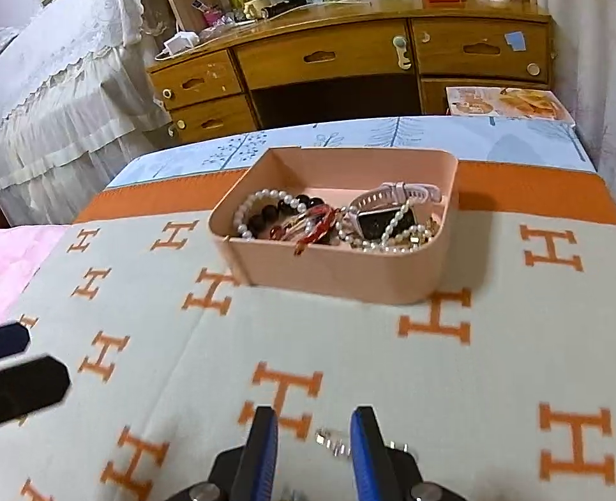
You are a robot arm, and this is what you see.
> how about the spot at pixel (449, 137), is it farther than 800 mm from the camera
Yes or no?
no
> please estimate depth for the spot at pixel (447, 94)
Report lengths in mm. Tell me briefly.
About 739 mm.
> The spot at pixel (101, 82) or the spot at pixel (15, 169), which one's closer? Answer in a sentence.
It's the spot at pixel (101, 82).
